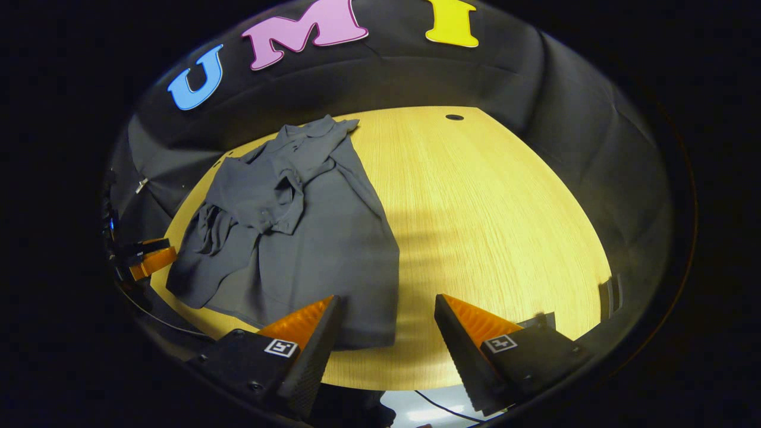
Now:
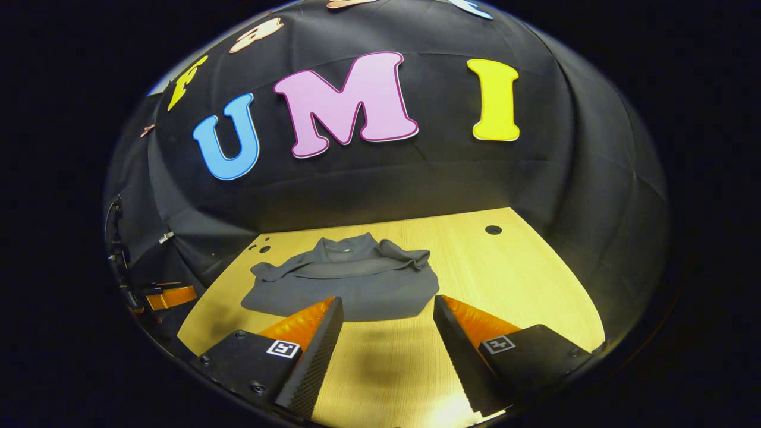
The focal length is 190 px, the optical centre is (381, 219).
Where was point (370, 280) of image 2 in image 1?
[315, 154]
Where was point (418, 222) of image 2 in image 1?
[374, 116]
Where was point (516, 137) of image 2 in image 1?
[475, 45]
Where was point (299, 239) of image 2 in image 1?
[261, 145]
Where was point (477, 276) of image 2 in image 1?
[426, 148]
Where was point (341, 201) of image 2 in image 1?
[297, 100]
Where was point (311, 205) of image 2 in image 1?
[270, 108]
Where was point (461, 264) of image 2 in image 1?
[410, 139]
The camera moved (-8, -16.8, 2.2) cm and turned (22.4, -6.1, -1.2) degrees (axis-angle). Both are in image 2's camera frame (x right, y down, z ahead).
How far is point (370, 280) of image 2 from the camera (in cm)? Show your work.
Same point in image 1: (315, 154)
Lens distortion: too large to triangulate
Depth ≈ 42.3 cm
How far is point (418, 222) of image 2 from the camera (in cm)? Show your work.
Same point in image 1: (374, 116)
Lens distortion: too large to triangulate
Depth ≈ 65.7 cm
